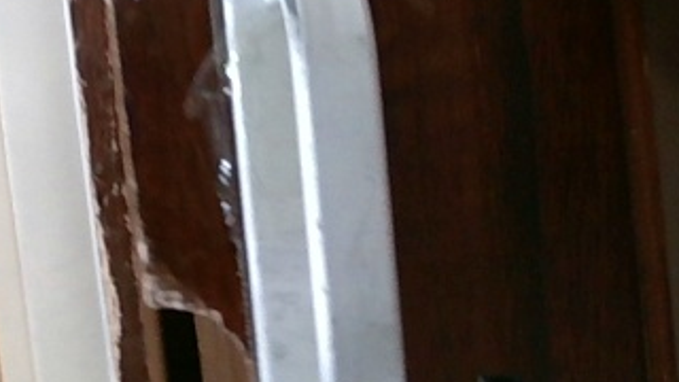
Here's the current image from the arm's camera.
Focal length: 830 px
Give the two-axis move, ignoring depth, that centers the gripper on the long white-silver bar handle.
Right: 1.6 cm and up: 2.9 cm
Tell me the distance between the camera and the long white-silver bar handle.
~14.1 cm
